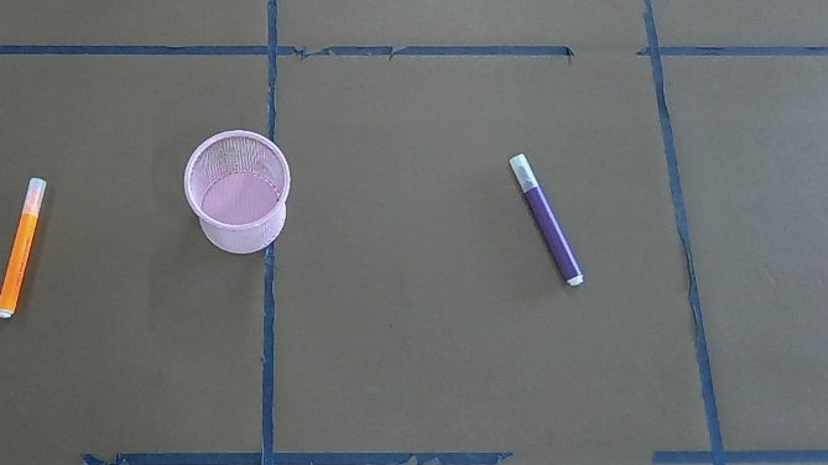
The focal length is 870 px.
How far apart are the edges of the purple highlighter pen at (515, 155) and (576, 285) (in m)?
0.14
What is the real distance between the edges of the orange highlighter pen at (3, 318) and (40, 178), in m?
0.14
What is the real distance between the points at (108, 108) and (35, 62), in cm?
9.4
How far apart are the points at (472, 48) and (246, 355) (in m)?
0.39
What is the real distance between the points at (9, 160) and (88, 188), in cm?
8.6
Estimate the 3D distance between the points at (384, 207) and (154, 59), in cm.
28.1
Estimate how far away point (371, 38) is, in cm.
89.9
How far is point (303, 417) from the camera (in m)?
0.77
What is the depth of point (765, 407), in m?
0.78
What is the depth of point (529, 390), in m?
0.78
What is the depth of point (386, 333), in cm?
79.6
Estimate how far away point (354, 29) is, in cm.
90.6
